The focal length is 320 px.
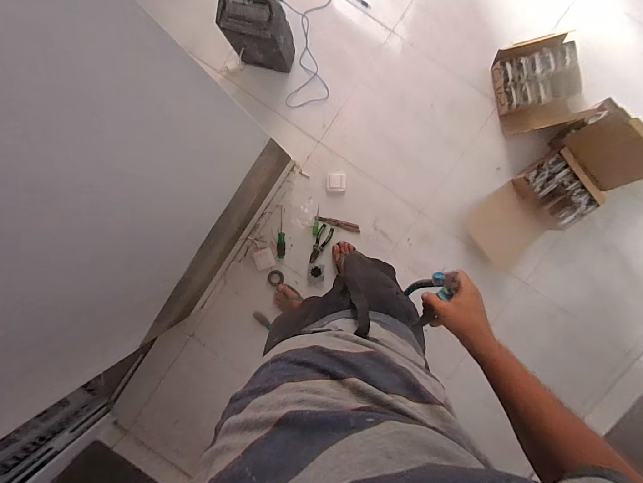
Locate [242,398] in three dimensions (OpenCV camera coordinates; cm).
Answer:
(-8.8, 17.4, 35.7)

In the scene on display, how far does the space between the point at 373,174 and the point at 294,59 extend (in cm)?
53.6

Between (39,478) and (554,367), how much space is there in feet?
6.213

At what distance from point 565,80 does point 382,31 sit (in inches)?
26.28

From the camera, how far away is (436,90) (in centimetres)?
122.5

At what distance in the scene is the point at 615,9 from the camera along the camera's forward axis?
1.092 metres

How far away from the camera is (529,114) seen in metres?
1.152

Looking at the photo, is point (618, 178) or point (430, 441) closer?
point (430, 441)

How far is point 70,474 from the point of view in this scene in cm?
110.3

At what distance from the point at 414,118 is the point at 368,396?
3.812ft

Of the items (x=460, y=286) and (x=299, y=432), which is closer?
(x=299, y=432)

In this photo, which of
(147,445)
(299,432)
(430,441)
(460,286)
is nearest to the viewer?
(430,441)

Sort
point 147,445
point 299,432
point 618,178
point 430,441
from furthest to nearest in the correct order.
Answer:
1. point 147,445
2. point 618,178
3. point 299,432
4. point 430,441

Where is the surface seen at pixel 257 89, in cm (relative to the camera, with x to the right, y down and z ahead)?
(-24.9, -59.4, 125.0)

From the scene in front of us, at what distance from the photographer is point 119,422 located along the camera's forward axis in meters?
1.374

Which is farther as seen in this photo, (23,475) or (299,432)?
(23,475)

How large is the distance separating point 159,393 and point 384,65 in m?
1.649

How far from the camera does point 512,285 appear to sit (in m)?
1.220

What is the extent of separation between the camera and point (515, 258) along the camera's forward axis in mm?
1227

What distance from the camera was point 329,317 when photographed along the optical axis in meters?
0.548

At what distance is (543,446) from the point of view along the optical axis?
0.365m

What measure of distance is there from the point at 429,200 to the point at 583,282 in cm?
71.0

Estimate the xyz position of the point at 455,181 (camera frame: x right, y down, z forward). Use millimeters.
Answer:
(531, -237, 1268)
